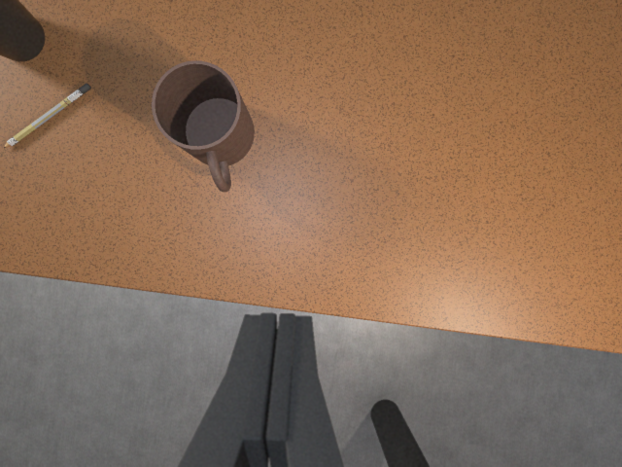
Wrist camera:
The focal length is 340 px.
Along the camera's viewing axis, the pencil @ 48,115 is 39.2 centimeters out.
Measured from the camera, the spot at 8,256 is 39.8 centimeters away.
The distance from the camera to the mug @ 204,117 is 39.7 centimeters.
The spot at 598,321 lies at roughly 41.0 centimeters from the camera.
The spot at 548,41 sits 40.8 centimeters from the camera.
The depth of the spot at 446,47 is 40.6 centimeters.
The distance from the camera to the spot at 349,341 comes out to 104.4 centimeters.
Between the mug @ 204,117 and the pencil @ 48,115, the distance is 17.8 centimeters.
